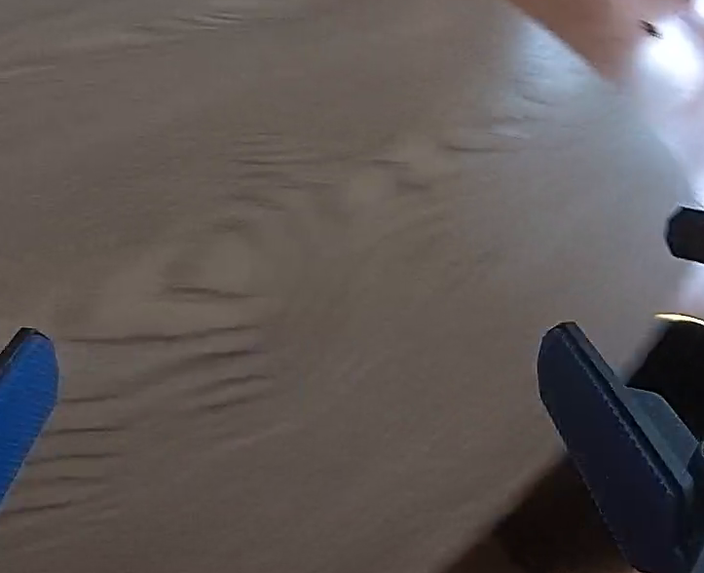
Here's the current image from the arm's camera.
So which is further, the round table at <241, 117> or the spot at pixel <564, 86>? the spot at pixel <564, 86>
What's the camera depth reading for the spot at pixel <488, 246> in inches? 11.2 inches
Estimate depth: the spot at pixel <204, 194>. (in inches) 10.5 inches
